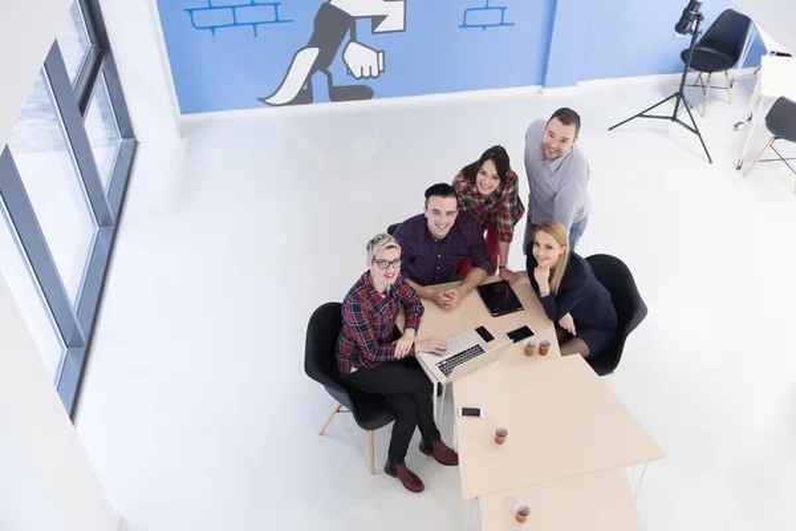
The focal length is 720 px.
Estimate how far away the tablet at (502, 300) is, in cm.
418.8
